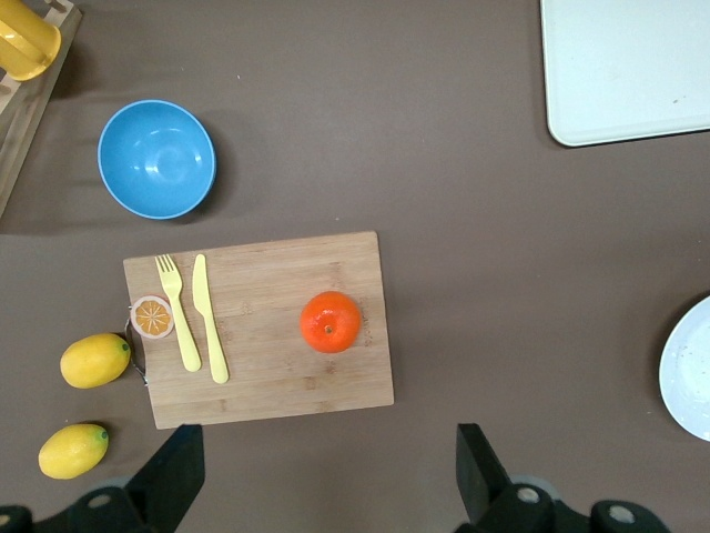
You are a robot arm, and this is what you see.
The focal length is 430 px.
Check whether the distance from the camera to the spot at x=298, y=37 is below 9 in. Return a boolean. false
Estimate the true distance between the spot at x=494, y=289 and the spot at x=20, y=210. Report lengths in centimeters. ~62.9 cm
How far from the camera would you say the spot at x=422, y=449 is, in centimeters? ~60.7 cm
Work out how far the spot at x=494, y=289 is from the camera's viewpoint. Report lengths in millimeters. ~576 mm
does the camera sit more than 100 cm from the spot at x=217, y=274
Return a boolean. false
